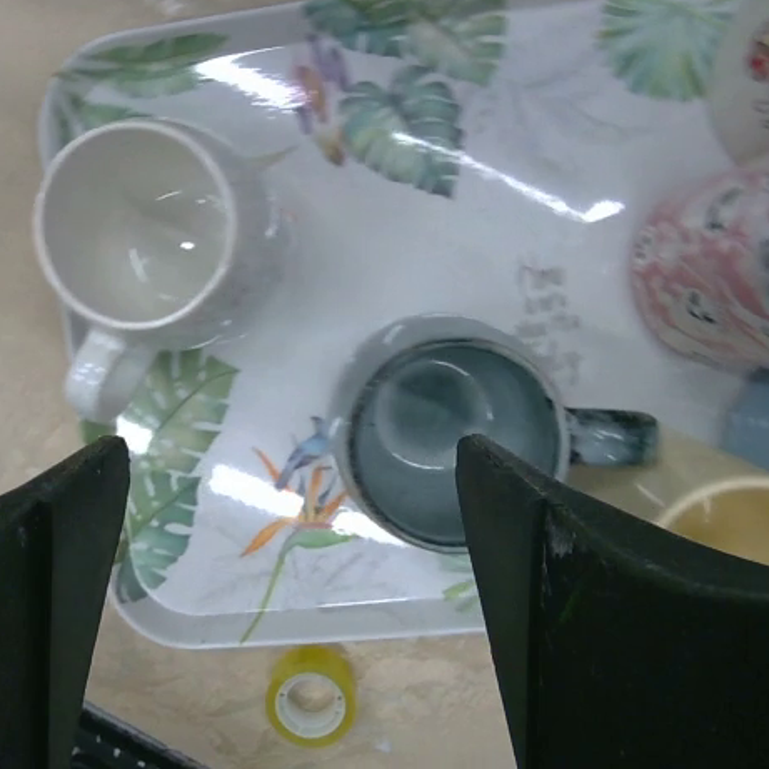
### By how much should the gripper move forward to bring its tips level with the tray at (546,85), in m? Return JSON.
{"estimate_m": 0.218}

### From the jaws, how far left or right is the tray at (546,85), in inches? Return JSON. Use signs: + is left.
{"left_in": -4.7}

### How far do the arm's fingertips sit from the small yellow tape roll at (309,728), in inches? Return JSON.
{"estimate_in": 9.9}

